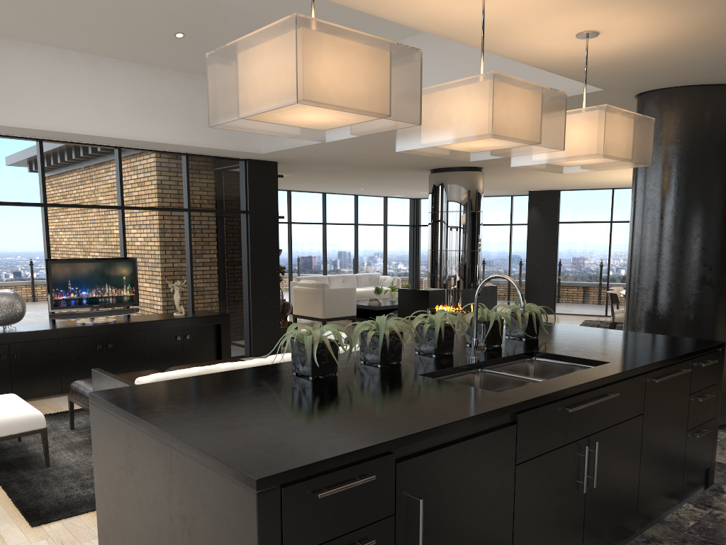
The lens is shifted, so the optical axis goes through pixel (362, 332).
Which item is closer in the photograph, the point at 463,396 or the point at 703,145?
the point at 463,396

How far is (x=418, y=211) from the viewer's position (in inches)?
647

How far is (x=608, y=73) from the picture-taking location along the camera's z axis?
416 cm

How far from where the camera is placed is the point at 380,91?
2076mm

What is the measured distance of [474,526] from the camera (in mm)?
2125

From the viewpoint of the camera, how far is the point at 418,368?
2.81 m

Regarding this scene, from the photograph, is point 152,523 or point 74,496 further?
point 74,496

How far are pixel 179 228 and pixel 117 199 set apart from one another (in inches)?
33.0

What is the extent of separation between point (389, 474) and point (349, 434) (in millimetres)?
164

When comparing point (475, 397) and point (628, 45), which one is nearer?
point (475, 397)

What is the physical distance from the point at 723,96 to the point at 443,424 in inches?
155

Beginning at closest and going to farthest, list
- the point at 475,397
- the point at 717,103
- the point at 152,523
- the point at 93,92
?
1. the point at 152,523
2. the point at 475,397
3. the point at 717,103
4. the point at 93,92

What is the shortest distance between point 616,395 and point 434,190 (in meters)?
7.46

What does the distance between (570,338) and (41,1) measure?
5.41 metres

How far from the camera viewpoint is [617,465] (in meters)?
2.80

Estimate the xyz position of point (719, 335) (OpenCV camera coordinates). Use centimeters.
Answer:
(268, 2, 472)

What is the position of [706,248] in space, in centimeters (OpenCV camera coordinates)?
(253, -62, 461)

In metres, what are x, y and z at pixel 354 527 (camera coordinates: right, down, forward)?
(-0.02, 0.54, 1.75)

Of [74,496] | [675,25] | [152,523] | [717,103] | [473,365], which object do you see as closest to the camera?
[152,523]

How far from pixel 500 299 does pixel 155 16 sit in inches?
449

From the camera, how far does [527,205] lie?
1523 cm

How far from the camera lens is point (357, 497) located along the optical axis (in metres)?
1.74

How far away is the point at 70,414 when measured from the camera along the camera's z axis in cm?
539
